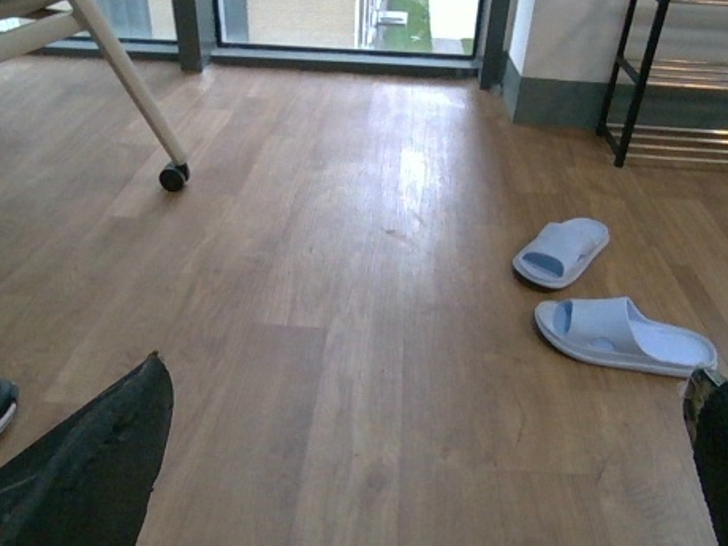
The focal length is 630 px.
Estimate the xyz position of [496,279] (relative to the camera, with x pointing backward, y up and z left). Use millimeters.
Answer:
(-986, -9, -206)

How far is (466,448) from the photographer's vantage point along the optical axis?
716mm

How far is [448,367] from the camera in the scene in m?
0.820

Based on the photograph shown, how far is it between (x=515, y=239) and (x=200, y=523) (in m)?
0.685

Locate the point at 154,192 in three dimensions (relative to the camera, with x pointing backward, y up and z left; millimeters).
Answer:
(-1240, 160, 413)

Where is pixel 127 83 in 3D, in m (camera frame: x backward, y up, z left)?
(-0.997, 0.304, 0.378)

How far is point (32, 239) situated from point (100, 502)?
1.140 meters

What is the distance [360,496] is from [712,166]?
1102 millimetres

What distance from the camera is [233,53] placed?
6.243 ft

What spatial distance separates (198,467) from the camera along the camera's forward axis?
27.21 inches

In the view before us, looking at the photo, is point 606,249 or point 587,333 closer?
point 587,333

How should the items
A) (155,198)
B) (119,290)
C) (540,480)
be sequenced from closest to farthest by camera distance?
(540,480) < (119,290) < (155,198)

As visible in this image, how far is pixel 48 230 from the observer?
110.8cm

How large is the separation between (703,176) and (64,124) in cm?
149.1

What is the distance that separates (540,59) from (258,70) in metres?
0.894

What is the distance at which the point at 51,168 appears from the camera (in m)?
1.338

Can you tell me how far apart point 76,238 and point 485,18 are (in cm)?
119.6

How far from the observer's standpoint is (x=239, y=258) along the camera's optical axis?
1.036 metres

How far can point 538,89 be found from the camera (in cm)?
148.9

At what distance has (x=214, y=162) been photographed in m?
1.373

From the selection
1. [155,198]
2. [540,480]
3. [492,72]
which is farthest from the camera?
[492,72]

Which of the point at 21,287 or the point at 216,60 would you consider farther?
the point at 216,60
